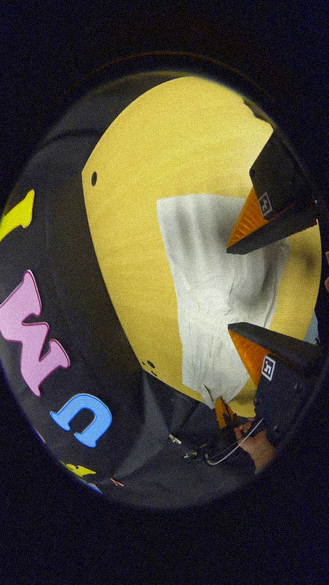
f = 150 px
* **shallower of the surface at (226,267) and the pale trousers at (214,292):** surface at (226,267)
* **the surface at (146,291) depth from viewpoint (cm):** 44
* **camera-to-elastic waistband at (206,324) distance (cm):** 30
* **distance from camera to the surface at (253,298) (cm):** 20
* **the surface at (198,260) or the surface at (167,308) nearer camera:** surface at (198,260)
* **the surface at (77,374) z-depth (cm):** 43
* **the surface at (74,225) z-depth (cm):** 42
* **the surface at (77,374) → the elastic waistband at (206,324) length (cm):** 62
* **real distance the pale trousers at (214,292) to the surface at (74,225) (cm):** 60
